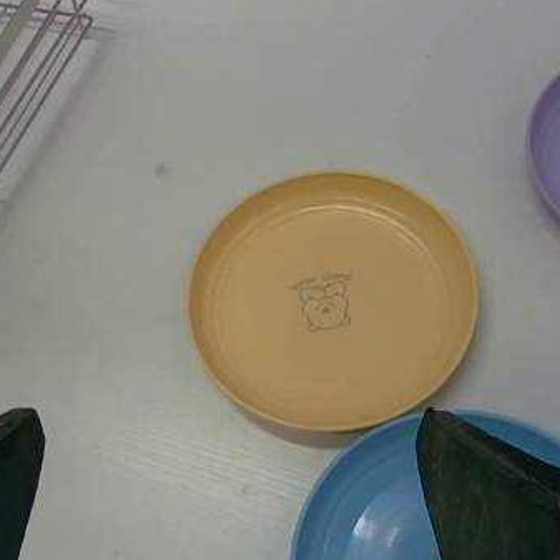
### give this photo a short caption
colorful plates on a white table

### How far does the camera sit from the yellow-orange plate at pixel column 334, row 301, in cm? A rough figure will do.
approximately 47 cm

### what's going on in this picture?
a yellow-orange plate with a small bear drawing sits on a white surface, with parts of a blue plate, a purple item, a wire rack and dark gripper fingers around the edges.

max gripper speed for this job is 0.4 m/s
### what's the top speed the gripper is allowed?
0.4 m/s

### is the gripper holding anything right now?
no, nothing between its fingers

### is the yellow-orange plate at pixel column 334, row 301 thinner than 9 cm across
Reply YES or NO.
NO

